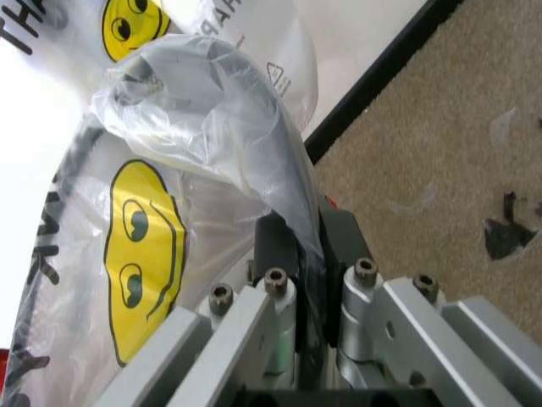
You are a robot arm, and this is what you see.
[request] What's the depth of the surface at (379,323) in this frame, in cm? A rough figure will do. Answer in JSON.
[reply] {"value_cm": 8}
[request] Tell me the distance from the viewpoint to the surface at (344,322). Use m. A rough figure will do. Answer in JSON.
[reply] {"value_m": 0.09}
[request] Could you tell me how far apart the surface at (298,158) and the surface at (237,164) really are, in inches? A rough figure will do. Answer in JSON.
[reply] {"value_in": 1}
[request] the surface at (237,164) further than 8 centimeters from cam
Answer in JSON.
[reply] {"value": true}
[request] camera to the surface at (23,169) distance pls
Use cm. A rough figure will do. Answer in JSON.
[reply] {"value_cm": 42}
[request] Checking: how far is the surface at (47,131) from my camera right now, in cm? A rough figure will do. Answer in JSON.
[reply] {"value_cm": 40}
